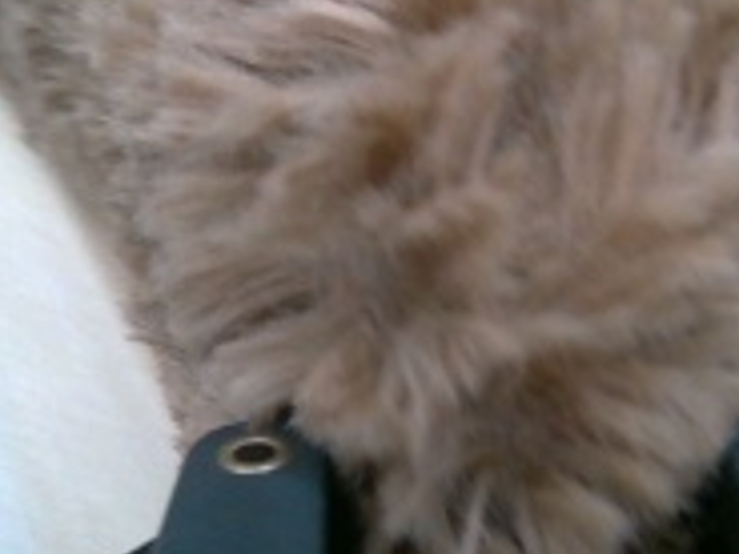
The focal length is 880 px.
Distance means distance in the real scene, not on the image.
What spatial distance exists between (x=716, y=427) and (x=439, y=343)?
0.026m

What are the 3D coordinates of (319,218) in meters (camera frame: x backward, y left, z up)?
(-0.082, 0.005, 0.006)

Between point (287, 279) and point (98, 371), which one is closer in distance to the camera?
point (287, 279)

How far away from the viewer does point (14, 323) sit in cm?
17.4

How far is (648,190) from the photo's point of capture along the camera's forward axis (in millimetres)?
80

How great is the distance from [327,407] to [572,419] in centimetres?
2.2

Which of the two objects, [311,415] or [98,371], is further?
[98,371]

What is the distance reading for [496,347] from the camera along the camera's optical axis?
0.076m

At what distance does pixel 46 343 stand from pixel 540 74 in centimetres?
12.4

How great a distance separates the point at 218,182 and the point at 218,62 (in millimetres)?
13

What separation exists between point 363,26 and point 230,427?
40mm

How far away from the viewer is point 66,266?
18.2 cm

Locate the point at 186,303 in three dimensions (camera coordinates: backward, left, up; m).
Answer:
(-0.088, 0.018, -0.003)

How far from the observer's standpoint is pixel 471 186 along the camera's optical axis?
3.12 inches

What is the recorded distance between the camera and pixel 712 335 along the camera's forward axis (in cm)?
7.9

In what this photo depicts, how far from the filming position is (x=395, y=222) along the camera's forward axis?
0.080 metres

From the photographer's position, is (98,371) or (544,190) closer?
(544,190)

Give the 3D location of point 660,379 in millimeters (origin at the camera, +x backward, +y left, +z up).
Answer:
(-77, -26, -9)

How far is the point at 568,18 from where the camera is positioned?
0.270 feet

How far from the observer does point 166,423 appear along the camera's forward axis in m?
0.167

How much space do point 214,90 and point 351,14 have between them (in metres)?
0.016
